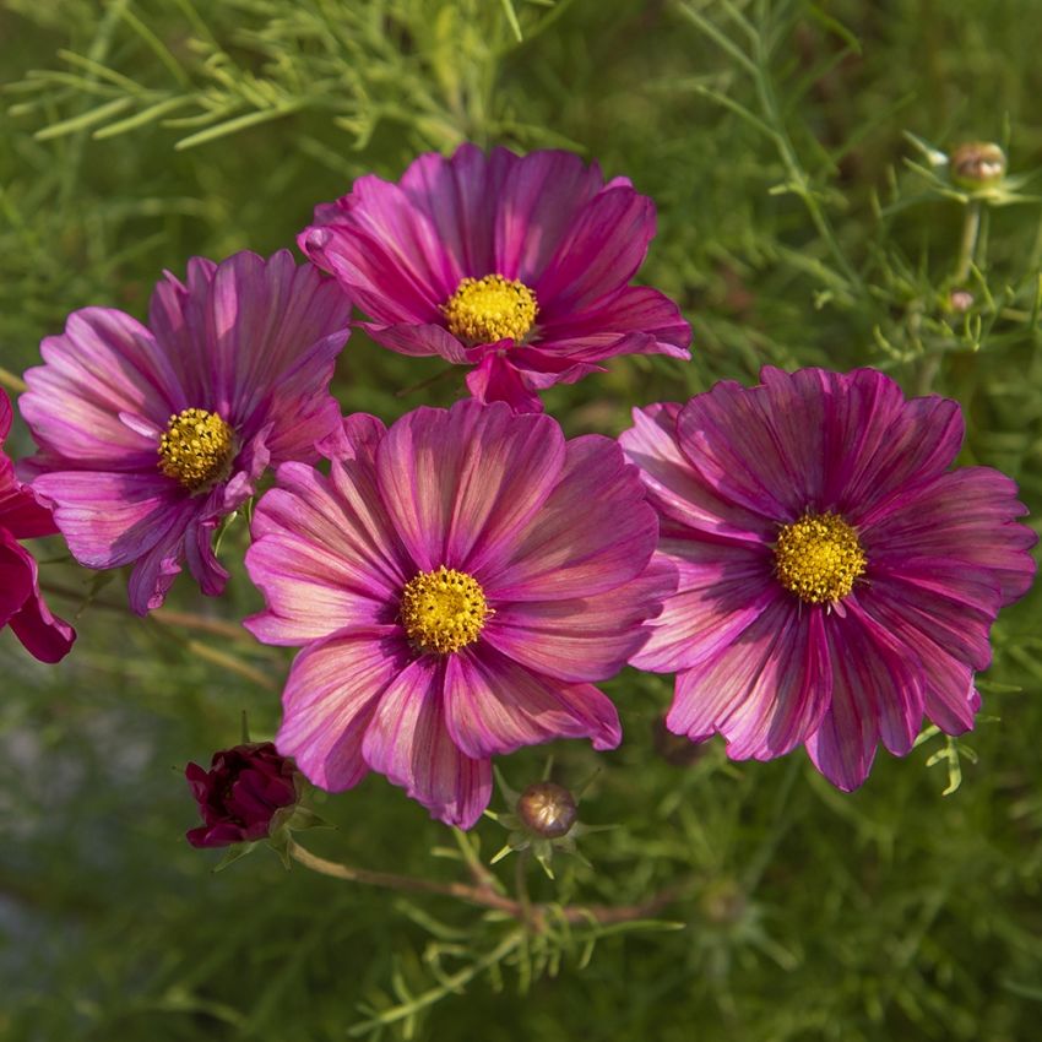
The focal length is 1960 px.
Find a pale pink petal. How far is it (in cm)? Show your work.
Pixel: (582, 627)
Endpoints: (482, 641), (676, 585)
Span in pixels = sqrt((676 - 482)^2 + (641 - 585)^2) = 202 px
Actual span ≈ 3.2 cm
Distance from the camera = focal length * actual span / span in pixels = 1960 * 3.2 / 202 = 31.0 cm
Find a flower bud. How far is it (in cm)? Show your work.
Pixel: (240, 793)
Endpoints: (188, 840), (285, 756)
Span in pixels = sqrt((285 - 188)^2 + (840 - 756)^2) = 128 px
Actual span ≈ 2.0 cm
Distance from the camera = focal length * actual span / span in pixels = 1960 * 2.0 / 128 = 30.6 cm
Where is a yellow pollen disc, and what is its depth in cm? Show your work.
Pixel: (490, 309)
Endpoints: (443, 311), (538, 307)
Span in pixels = sqrt((538 - 443)^2 + (311 - 307)^2) = 95 px
Actual span ≈ 1.7 cm
Distance from the camera = focal length * actual span / span in pixels = 1960 * 1.7 / 95 = 35.1 cm
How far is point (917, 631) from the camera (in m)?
0.317
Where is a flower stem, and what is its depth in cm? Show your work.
Pixel: (490, 895)
Endpoints: (292, 855), (671, 902)
Span in pixels = sqrt((671 - 292)^2 + (902 - 855)^2) = 382 px
Actual span ≈ 6.9 cm
Distance from the camera = focal length * actual span / span in pixels = 1960 * 6.9 / 382 = 35.4 cm
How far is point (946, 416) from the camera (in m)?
0.312
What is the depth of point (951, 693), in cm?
30.8
